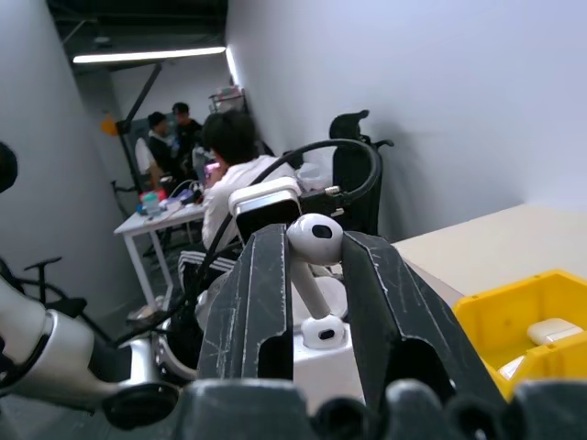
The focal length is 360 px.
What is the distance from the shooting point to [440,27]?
0.991m

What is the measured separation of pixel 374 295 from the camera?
0.069 metres

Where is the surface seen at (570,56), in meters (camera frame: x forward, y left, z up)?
(0.698, -0.545, 0.311)

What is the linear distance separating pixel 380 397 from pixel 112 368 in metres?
0.323

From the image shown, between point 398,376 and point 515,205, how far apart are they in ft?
3.322

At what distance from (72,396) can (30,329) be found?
0.069 m

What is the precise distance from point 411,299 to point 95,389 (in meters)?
0.331

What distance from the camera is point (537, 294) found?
1.347 ft

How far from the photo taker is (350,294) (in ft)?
0.294

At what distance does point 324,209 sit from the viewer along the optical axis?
0.768 ft

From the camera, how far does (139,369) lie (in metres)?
0.325

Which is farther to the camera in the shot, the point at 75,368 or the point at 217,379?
the point at 75,368

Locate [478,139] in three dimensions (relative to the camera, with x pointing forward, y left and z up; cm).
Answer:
(97.0, -50.8, 20.8)

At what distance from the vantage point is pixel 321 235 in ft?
0.335

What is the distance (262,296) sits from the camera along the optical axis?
6.6 cm

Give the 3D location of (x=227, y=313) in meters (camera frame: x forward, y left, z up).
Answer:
(0.064, 0.011, -0.017)

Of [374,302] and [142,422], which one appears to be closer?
[374,302]

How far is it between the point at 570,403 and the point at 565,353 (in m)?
0.337

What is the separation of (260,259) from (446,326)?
1.47 inches

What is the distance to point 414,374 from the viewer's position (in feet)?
0.210

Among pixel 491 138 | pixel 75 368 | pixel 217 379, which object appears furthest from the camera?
pixel 491 138

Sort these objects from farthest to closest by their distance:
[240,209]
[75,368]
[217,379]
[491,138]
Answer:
[491,138]
[75,368]
[240,209]
[217,379]

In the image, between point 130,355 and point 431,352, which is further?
point 130,355
